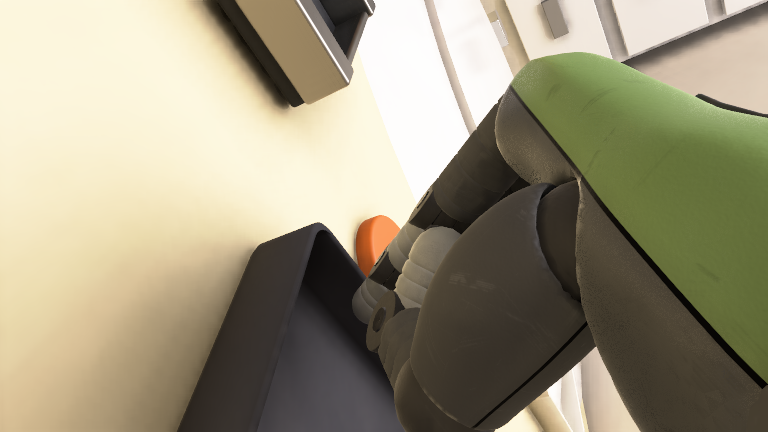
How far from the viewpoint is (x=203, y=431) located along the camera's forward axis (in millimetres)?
133

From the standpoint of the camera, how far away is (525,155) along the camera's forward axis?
0.112 meters

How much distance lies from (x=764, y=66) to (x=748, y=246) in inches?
44.05

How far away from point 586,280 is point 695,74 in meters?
1.138

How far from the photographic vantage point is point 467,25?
0.616 meters

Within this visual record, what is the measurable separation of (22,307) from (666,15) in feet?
3.963

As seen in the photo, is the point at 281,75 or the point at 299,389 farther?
the point at 281,75

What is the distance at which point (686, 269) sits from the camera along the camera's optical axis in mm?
62

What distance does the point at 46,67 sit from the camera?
0.143 m

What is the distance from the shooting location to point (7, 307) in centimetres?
11.5

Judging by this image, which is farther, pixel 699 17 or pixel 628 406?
pixel 699 17

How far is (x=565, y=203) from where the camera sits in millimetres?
87

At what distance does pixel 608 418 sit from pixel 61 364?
0.652 meters

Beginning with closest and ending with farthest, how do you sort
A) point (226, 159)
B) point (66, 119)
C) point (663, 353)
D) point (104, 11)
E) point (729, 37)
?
point (663, 353) < point (66, 119) < point (104, 11) < point (226, 159) < point (729, 37)

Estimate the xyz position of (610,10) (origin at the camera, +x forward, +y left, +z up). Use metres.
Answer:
(1.092, -0.446, 0.405)

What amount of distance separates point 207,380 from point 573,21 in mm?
1122

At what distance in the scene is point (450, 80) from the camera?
464 mm

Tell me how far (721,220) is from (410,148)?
322 mm

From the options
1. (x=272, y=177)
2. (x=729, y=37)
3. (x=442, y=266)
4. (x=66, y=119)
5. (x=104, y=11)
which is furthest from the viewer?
(x=729, y=37)

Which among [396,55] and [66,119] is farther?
[396,55]

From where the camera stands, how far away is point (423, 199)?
0.524 feet

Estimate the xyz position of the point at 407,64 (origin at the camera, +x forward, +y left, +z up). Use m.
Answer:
(0.413, -0.018, 0.113)

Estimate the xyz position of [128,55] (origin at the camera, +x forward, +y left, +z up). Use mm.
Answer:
(171, 79, 50)
